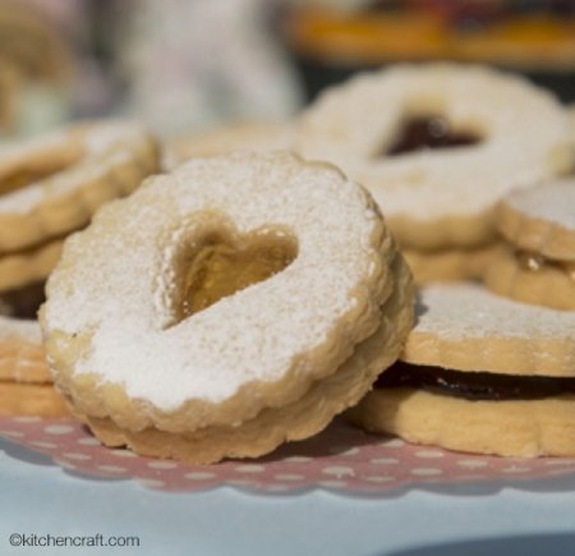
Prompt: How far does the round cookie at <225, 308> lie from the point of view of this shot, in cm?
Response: 33.5 cm.

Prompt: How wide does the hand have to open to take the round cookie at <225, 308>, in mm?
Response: It measures about 61 mm.

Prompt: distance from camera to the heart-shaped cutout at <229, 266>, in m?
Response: Roughly 0.357 m from the viewpoint.

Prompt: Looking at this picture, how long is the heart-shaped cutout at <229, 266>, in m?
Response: 0.023 m end to end.

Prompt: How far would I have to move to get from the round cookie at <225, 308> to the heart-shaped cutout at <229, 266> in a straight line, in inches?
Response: 0.9 in

